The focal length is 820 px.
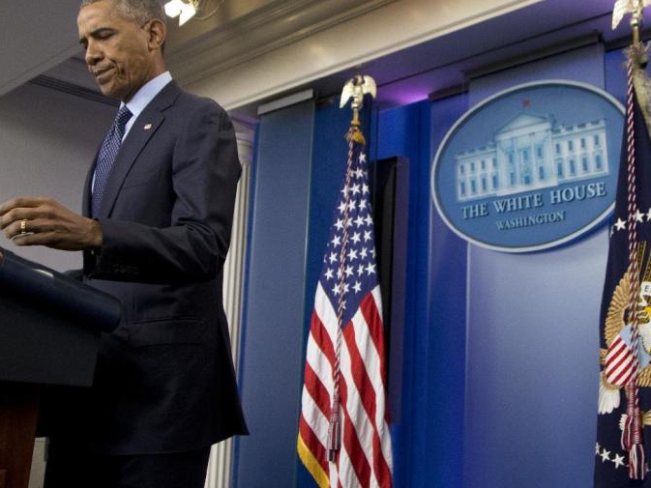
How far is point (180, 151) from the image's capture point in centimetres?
131

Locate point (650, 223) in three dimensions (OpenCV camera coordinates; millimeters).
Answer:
(939, -59, 2392)

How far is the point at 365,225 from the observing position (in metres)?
3.23

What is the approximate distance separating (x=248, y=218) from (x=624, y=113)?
188cm

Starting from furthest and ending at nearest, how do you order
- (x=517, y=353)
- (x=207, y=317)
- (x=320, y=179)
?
1. (x=320, y=179)
2. (x=517, y=353)
3. (x=207, y=317)

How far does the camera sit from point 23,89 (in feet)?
14.6

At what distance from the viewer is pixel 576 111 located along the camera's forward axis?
9.82 feet

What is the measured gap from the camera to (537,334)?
298cm

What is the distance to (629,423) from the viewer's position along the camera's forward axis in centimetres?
226

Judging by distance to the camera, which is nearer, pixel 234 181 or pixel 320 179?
pixel 234 181

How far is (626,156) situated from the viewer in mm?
2508

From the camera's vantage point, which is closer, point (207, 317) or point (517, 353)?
point (207, 317)

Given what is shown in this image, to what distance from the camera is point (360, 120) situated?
11.6 feet

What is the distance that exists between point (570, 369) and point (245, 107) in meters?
1.98

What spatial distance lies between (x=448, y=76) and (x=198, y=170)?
7.93 feet

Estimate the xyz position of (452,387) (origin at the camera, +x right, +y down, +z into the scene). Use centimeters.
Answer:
(51, 57, 330)

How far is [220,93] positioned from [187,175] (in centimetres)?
286

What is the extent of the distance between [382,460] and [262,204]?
4.51 ft

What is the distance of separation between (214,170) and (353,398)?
1895 millimetres

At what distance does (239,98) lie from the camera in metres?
3.92

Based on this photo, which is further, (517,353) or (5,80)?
(5,80)

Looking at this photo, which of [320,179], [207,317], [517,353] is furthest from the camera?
[320,179]

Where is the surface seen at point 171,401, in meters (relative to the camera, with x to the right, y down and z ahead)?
(-0.22, 0.23, 1.19)
